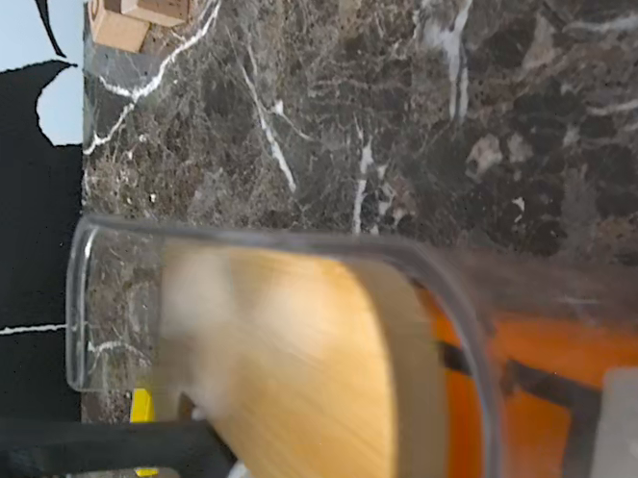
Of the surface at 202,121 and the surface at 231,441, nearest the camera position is the surface at 231,441.
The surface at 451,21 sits 23 centimeters from the camera.
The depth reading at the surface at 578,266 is 18 centimeters.
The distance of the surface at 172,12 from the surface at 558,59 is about 29 centimeters.
